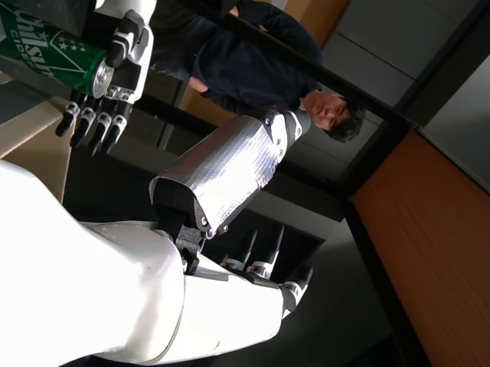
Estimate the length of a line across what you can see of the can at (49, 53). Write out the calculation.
Actual size ≈ 5.0 cm
Edge pixels: (40, 73), (60, 30)
Size in pixels = √((60 - 40)² + (73 - 30)²) = 47 px
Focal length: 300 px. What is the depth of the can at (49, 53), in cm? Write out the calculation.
Depth = focal length · actual size / size in pixels = 300 · 5.0 / 47 = 31.9 cm
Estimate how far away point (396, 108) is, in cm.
255.0
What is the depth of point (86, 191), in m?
2.598
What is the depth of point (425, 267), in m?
0.640
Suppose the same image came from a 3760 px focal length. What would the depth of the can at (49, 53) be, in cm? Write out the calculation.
Depth = focal length · actual size / size in pixels = 3760 · 5.0 / 47 = 400.0 cm
